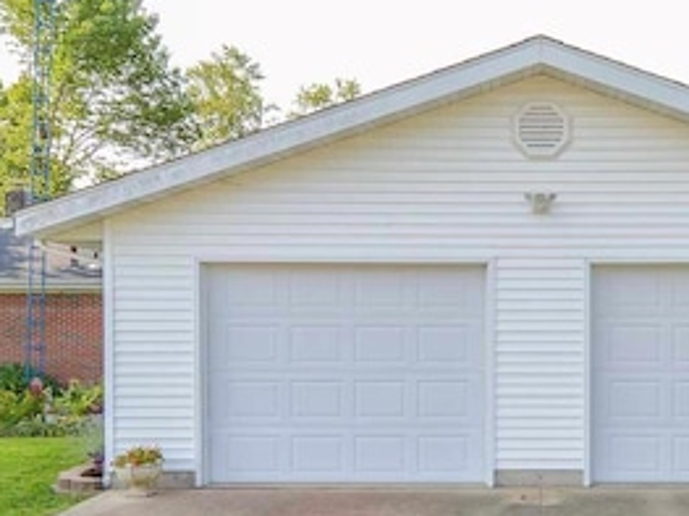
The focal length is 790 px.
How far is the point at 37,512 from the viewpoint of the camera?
737cm

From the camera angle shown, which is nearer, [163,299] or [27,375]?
[163,299]

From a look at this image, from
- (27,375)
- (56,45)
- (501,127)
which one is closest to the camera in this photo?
(501,127)

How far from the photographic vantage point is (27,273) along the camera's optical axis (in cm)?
1665

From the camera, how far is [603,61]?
709cm

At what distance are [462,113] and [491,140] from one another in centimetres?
37

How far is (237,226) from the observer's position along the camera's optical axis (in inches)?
313

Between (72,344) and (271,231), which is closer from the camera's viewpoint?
(271,231)

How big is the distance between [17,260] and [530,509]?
13929 millimetres

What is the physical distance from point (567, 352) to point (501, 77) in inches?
103

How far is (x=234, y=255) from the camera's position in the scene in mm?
7929

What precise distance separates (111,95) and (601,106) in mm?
24885

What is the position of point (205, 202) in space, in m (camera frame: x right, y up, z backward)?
(-1.22, 0.49, -8.03)

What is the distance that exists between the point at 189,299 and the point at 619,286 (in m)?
4.08

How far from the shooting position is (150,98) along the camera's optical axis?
3007 cm

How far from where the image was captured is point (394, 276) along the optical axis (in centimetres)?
778

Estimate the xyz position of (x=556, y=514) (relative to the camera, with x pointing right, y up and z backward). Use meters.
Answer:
(1.75, -2.12, -6.21)

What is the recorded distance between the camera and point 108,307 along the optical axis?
8.04 metres

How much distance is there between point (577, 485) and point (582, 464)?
0.21 metres

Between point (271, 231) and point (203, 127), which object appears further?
point (203, 127)

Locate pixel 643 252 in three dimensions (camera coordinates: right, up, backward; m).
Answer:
(2.83, 0.07, -7.18)

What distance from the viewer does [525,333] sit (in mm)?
7365

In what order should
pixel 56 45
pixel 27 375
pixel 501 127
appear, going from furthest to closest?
pixel 56 45 > pixel 27 375 > pixel 501 127
